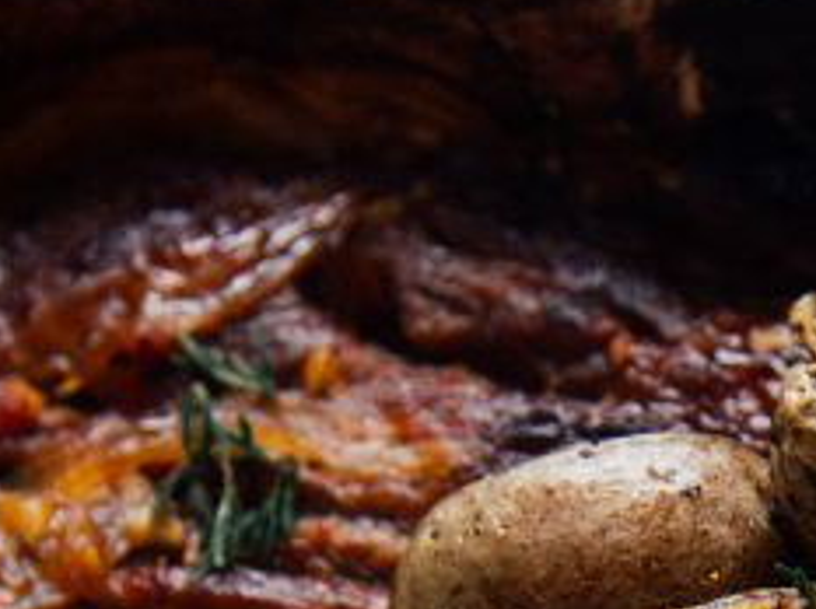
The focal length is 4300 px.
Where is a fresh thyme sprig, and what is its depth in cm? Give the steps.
Pixel: (225, 474)
Edge pixels: (190, 344), (250, 565)
Apparent size = sqrt((250 - 190)**2 + (565 - 344)**2) = 229 px
Physical size ~ 2.6 cm
Depth = focal length * physical size / apparent size = 4300 * 2.6 / 229 = 48.8 cm
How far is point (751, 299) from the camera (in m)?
0.521
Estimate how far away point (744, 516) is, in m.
0.458
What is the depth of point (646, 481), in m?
0.457
